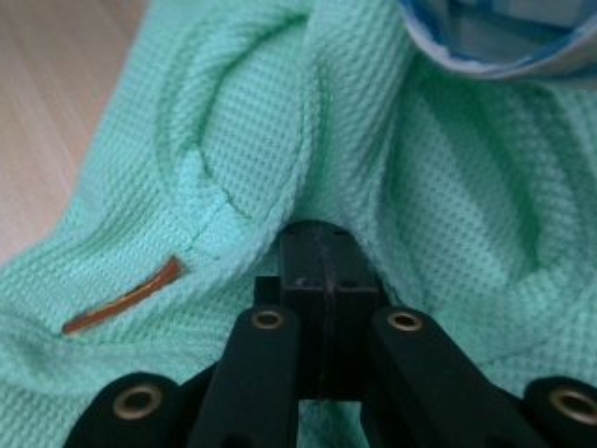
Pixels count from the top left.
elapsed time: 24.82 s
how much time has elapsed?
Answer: 24.82 s have elapsed.
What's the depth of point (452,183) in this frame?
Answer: 10.0cm
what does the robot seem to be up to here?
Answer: probably handling or moving fabric
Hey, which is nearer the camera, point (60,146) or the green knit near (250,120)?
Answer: The green knit near (250,120)
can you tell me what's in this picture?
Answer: a black gripper reaches down onto a rumpled mint-green textured cloth, with a thin brown curved piece lying on it, a blue and white fabric-like item at the top right and a light wood surface at the top left.
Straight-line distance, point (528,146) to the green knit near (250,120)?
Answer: 7.2cm
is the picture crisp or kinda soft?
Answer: a bit soft and grainy
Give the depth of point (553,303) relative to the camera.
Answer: 8.8cm
